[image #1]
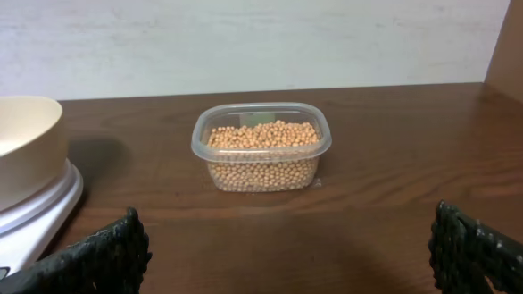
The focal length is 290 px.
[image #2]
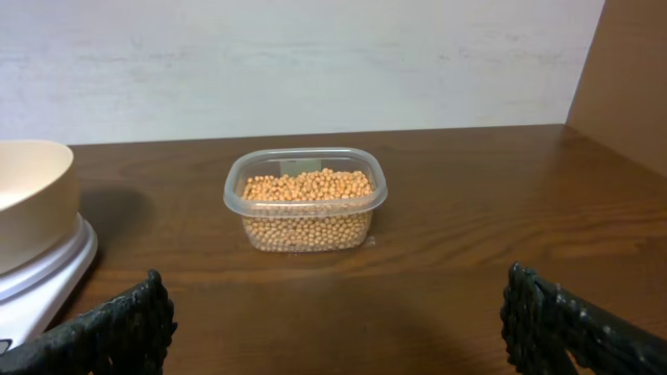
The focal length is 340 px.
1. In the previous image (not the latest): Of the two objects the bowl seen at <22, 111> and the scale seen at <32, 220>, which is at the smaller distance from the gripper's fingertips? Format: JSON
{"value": "scale"}
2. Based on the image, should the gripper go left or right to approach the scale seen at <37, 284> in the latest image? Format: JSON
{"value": "left"}
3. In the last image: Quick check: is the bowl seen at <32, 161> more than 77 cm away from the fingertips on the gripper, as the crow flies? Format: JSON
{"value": false}
